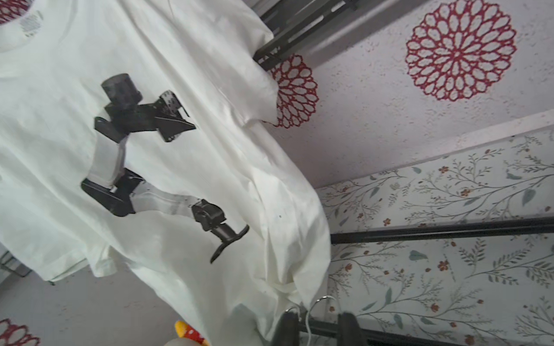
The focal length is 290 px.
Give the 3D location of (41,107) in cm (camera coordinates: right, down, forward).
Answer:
(-29.4, -7.8, 41.6)

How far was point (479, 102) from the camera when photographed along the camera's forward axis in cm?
48.4

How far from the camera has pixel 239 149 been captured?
0.452 m

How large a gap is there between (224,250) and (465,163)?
466 mm

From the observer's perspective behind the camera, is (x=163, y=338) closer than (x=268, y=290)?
No

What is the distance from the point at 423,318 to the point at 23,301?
28.97 inches

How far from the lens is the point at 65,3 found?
393 millimetres

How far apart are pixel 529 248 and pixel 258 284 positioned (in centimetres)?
41.8

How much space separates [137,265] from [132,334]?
35.5 centimetres

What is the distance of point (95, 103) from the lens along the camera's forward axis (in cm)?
42.1

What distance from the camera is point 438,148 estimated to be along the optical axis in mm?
567

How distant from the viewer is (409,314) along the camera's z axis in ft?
1.299

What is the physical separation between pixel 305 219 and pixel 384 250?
159mm

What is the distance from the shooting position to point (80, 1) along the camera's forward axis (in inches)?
15.43

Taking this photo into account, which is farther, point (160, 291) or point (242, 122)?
point (160, 291)

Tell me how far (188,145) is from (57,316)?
488mm

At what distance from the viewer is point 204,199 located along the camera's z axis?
0.494 m

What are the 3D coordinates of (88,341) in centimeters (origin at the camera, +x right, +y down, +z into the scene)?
(-39.4, 33.5, 69.9)

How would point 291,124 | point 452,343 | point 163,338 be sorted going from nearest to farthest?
point 452,343 < point 291,124 < point 163,338

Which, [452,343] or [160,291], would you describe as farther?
[160,291]

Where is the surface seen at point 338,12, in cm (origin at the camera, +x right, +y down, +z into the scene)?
(8.9, -21.3, 39.8)

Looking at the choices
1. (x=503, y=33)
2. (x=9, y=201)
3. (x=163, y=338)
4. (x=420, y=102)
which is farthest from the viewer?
(x=163, y=338)

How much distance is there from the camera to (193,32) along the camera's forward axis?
16.02 inches
